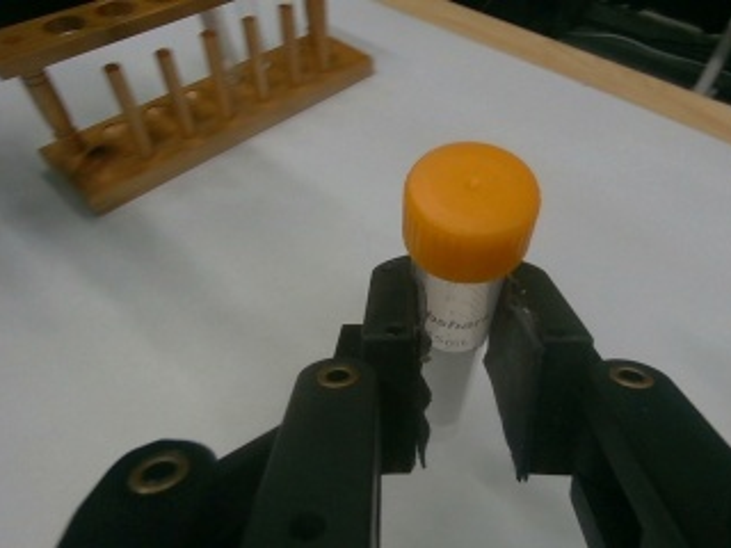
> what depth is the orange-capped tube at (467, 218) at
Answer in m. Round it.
Approximately 0.06 m.
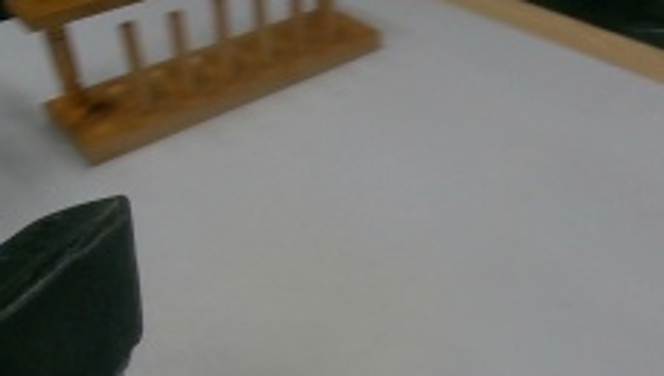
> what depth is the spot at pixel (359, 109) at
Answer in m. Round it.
Approximately 0.43 m.
